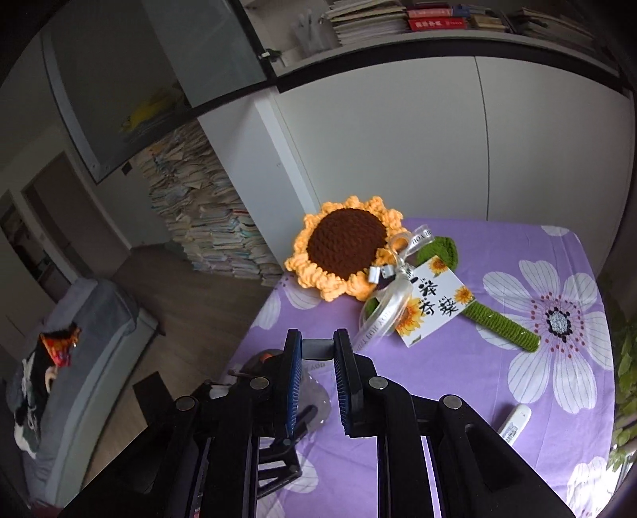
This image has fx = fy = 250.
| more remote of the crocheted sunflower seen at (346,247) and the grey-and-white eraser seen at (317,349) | crocheted sunflower |
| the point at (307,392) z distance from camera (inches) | 11.3 |
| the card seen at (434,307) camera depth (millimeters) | 284 |
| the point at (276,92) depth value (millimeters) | 536 |
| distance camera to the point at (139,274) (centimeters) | 219.1 |
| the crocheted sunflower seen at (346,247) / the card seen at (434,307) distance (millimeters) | 152 |
